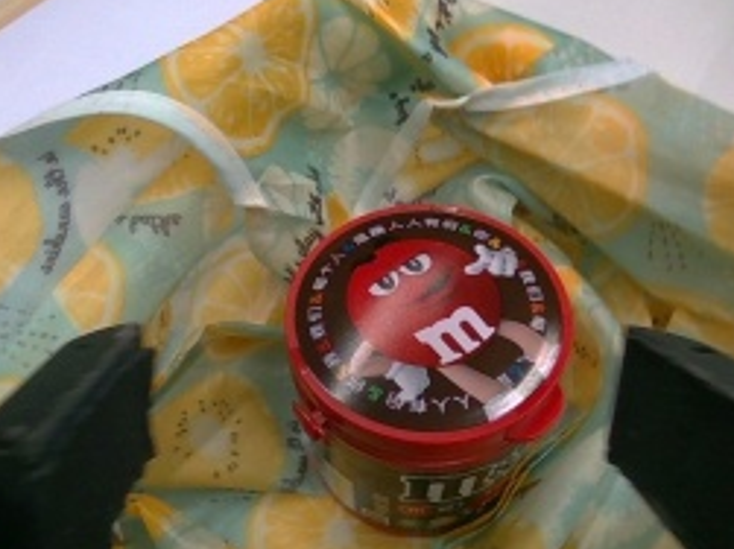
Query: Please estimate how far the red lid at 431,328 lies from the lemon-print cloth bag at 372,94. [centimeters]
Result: 10.7 cm
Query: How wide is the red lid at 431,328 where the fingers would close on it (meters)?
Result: 0.061 m
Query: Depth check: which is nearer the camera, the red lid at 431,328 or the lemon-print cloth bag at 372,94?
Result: the red lid
